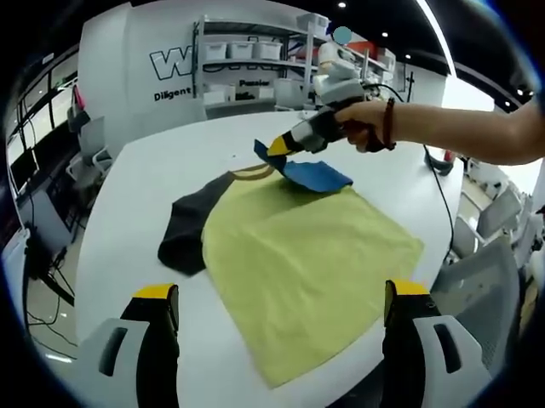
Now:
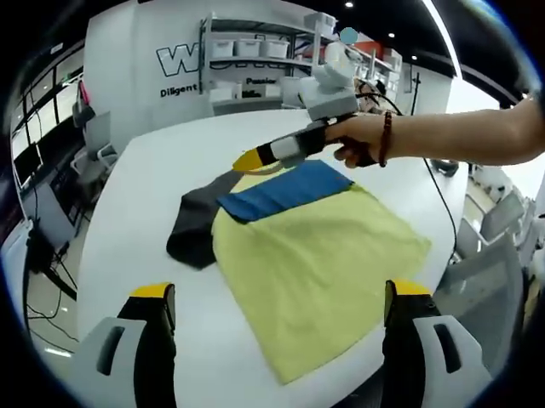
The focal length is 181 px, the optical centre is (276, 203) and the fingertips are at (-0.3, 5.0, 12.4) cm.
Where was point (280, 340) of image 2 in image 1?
[269, 345]
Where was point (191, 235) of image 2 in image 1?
[181, 242]
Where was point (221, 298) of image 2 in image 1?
[211, 305]
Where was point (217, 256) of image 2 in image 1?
[207, 263]
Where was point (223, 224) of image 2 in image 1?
[212, 230]
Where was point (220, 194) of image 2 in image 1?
[210, 199]
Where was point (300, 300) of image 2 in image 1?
[289, 305]
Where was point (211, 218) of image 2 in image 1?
[201, 225]
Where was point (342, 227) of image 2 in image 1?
[332, 231]
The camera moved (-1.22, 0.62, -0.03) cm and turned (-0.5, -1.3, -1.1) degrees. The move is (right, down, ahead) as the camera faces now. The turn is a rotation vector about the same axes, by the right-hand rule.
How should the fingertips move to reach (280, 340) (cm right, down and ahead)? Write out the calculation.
In image 1: (269, 345)
Lens distortion: too large to triangulate
Depth ≈ 16.3 cm
Right of the camera ≈ 0.4 cm
Down from the camera ≈ 15.7 cm
Offset = (right, down, depth) - fingertips = (0.4, 15.7, 16.3) - (-0.3, 5.0, 12.4) = (0.7, 10.7, 3.9) cm
Is that point where the fingertips would close? no
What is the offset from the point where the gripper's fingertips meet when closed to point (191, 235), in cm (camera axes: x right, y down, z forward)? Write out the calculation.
In image 1: (181, 242)
Lens distortion: too large to triangulate
Depth ≈ 25.2 cm
Right of the camera ≈ -13.1 cm
Down from the camera ≈ 5.0 cm
Offset = (right, down, depth) - fingertips = (-13.1, 5.0, 25.2) - (-0.3, 5.0, 12.4) = (-12.8, 0.0, 12.8) cm
Is that point where the fingertips would close? no
